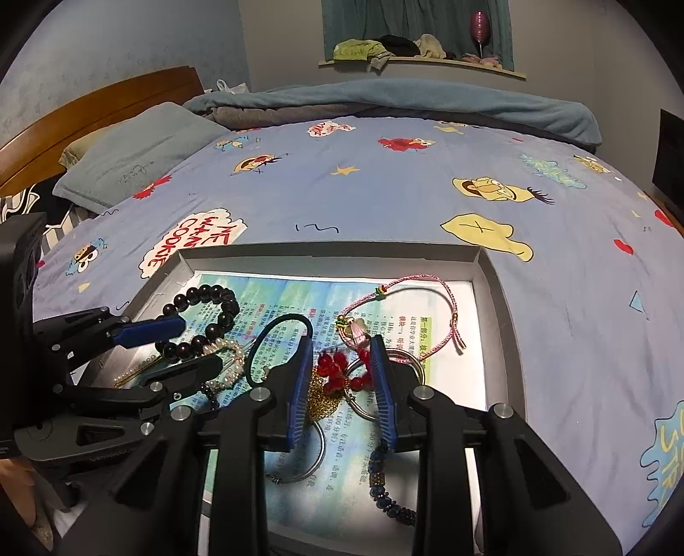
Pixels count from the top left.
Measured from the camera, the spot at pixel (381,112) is 0.813 metres away.
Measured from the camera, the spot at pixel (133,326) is 0.140 metres away.
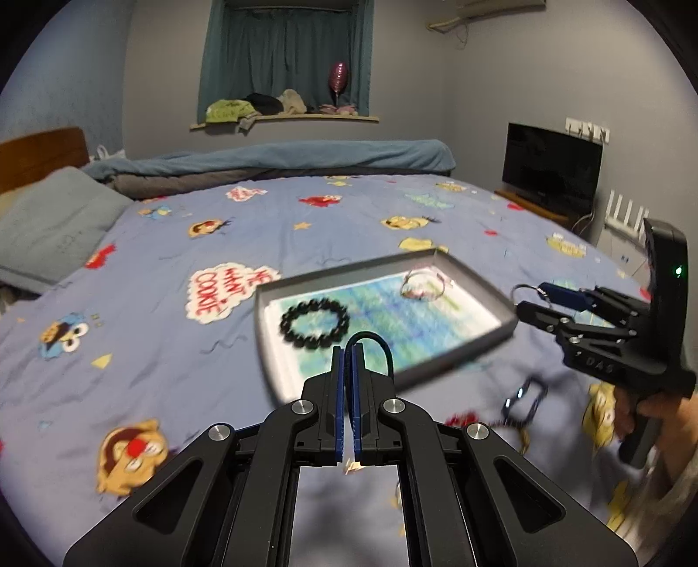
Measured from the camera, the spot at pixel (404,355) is 0.283 metres away.
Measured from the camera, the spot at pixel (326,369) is 0.266 metres away.
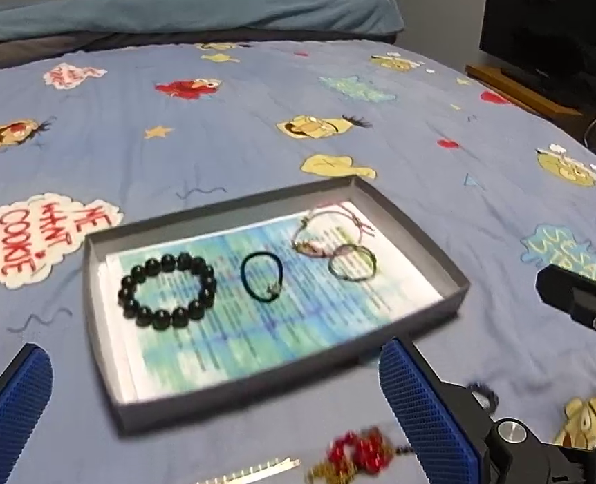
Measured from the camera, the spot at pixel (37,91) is 0.701 metres away.
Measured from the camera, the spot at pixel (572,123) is 1.255 metres away.
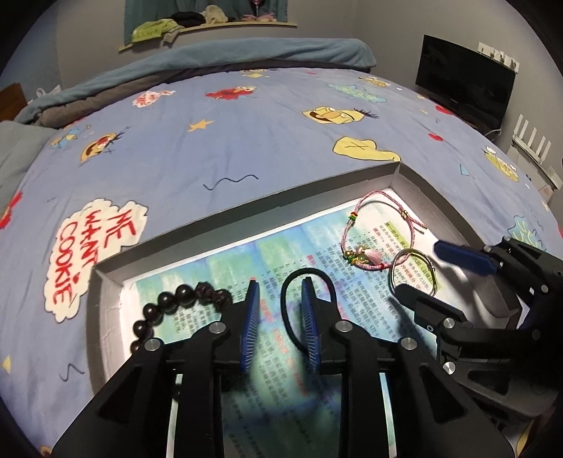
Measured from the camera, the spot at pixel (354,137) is 0.291 metres away.
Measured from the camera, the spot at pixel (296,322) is 0.131 metres away.
